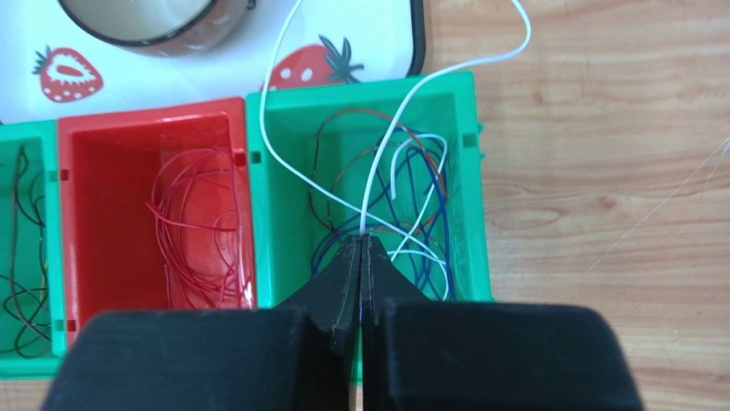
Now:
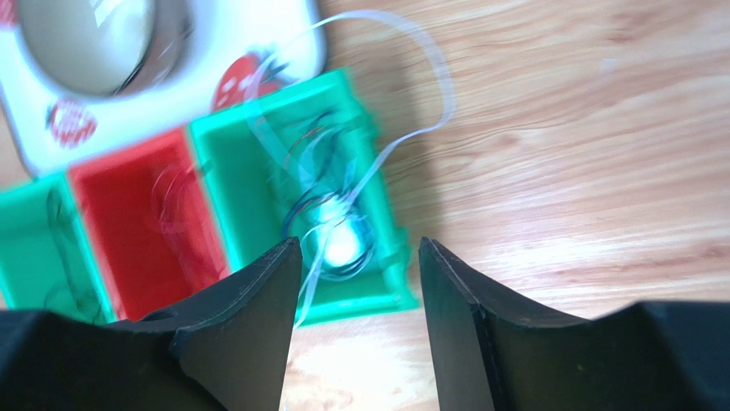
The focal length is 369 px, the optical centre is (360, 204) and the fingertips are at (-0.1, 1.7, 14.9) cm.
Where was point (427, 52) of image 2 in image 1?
[529, 89]
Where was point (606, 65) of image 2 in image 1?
[726, 143]
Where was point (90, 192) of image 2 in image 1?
[80, 157]
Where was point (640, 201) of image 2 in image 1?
out of view
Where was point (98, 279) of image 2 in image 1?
[56, 273]
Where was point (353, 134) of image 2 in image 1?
[471, 152]
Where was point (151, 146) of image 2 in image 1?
[183, 115]
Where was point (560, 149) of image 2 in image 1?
[662, 224]
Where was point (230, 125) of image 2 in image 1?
[300, 110]
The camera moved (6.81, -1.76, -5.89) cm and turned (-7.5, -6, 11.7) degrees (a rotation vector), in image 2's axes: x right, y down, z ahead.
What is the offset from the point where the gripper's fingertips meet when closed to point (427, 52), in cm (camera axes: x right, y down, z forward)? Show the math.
In image 1: (529, 89)
Lens distortion: small
Without the rotation = (529, 89) rotated by (7.5, 6, -11.7) degrees = (554, -15)
Parallax in x = 554 - 427 = 127 px
Pixels from centre = 554 - 360 = 194 px
Depth = (focal length · move right - pixels from centre · move ahead) / parallax = (369 · 6.81 - 194 · (-5.89)) / 127 = (2512.89 - (-1142.66)) / 127 = 3655.55 / 127 = 28.8 cm
Right of the camera = (x - centre x) · depth / focal length = (427 - 360) · 28.8 / 369 = 5.2 cm
Down from the camera = (y - centre y) · depth / focal length = (52 - 204) · 28.8 / 369 = -11.9 cm
Offset = (right, down, depth) - fingertips = (5.2, -11.9, 28.8) - (-0.1, 1.7, 14.9) = (5.3, -13.6, 13.9) cm
Between the fingers? no
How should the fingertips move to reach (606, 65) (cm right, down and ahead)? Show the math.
In image 1: (726, 143)
Lens distortion: small
Without the rotation = (726, 143) rotated by (7.5, 6, -11.7) degrees = (803, -10)
Parallax in x = 803 - 606 = 197 px
Pixels from centre = 803 - 360 = 443 px
Depth = (focal length · move right - pixels from centre · move ahead) / parallax = (369 · 6.81 - 443 · (-5.89)) / 197 = (2512.89 - (-2609.27)) / 197 = 5122.16 / 197 = 26.0 cm
Right of the camera ≈ 17.6 cm
Down from the camera ≈ -9.9 cm
Offset = (right, down, depth) - fingertips = (17.6, -9.9, 26.0) - (-0.1, 1.7, 14.9) = (17.7, -11.6, 11.1) cm
Between the fingers? no
